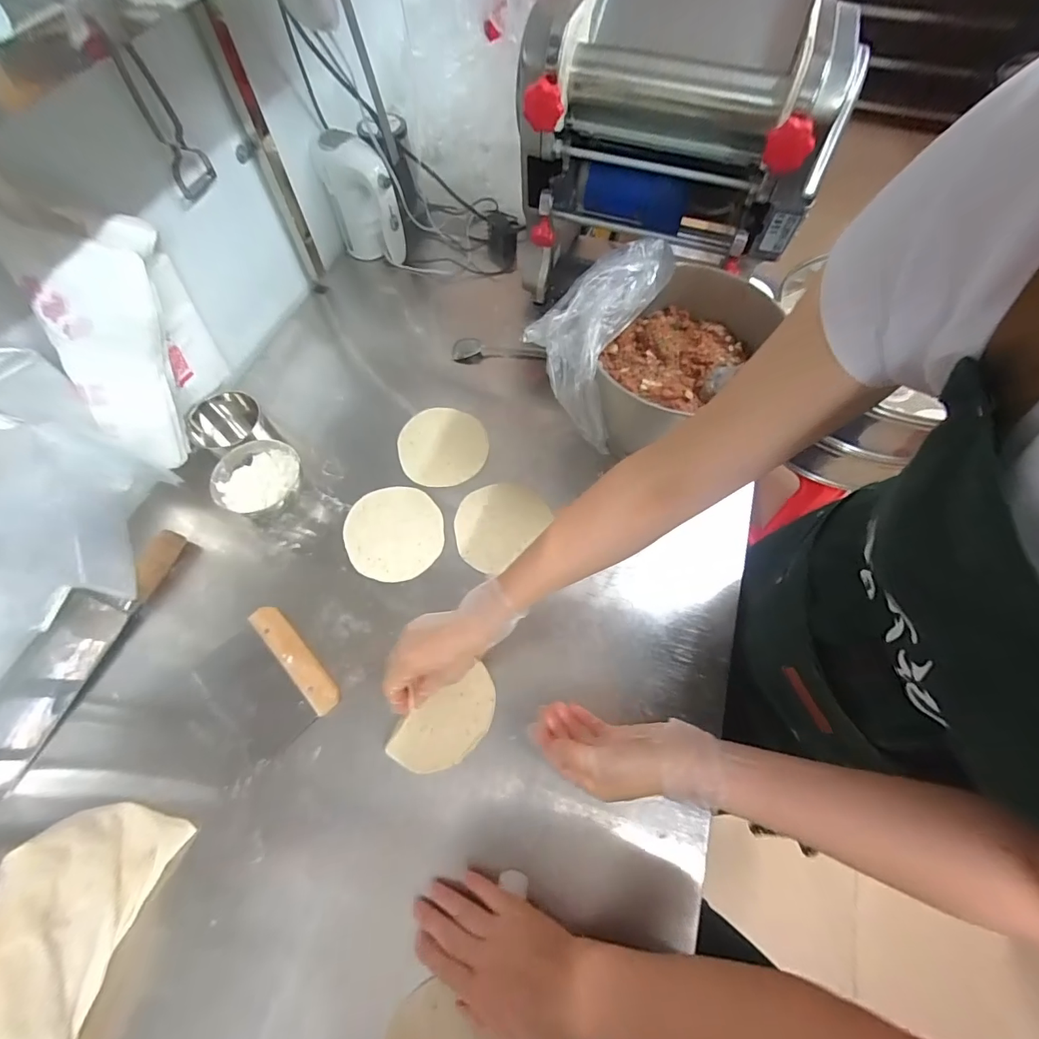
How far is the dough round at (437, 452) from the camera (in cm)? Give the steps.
Edge pixels: (397, 447), (489, 447)
True size ~ 13.4 cm
Size in pixels = 489 - 397 = 92 px
Focal length ~ 460 px
Distance from the camera = focal length * true size / size in pixels = 460 * 13.4 / 92 = 67.0 cm
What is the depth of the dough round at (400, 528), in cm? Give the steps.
Edge pixels: (342, 535), (444, 536)
True size ~ 13.7 cm
Size in pixels = sqrt((444 - 342)**2 + (536 - 535)**2) = 102 px
Distance from the camera = focal length * true size / size in pixels = 460 * 13.7 / 102 = 61.8 cm
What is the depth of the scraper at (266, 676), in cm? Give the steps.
Edge pixels: (228, 639), (301, 734)
True size ~ 13.6 cm
Size in pixels = sqrt((301 - 228)**2 + (734 - 639)**2) = 120 px
Distance from the camera = focal length * true size / size in pixels = 460 * 13.6 / 120 = 52.1 cm
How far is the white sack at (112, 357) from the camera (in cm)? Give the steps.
Edge pixels: (121, 216), (161, 467)
True size ~ 28.7 cm
Size in pixels = sqrt((161 - 121)**2 + (467 - 216)**2) = 254 px
Distance from the camera = focal length * true size / size in pixels = 460 * 28.7 / 254 = 52.0 cm
